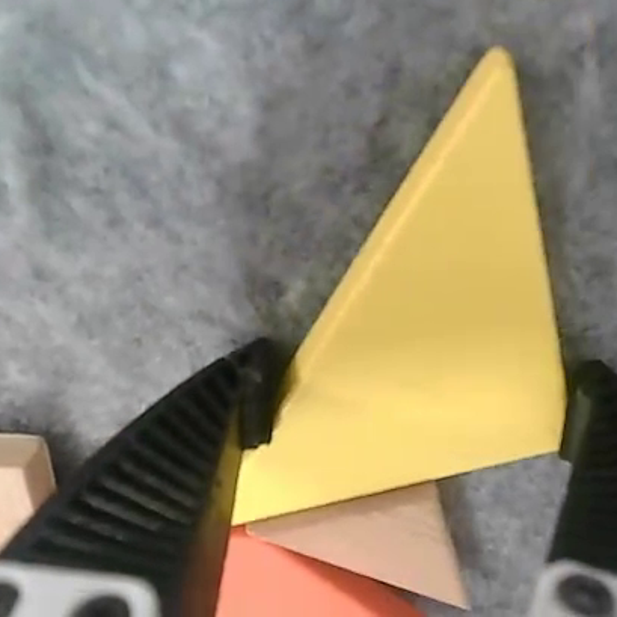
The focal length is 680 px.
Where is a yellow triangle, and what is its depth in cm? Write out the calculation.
Position in the image: (426, 376)
Edge pixels: (347, 273), (563, 408)
Size in the image = √((563 - 347)² + (408 - 273)²) = 255 px
Real size ≈ 4.2 cm
Distance = focal length · real size / size in the image = 680 · 4.2 / 255 = 11.2 cm
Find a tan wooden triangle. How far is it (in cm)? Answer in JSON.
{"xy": [389, 537], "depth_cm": 13.2}
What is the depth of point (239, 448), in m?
0.11
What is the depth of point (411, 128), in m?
0.10
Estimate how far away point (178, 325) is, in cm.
11.8
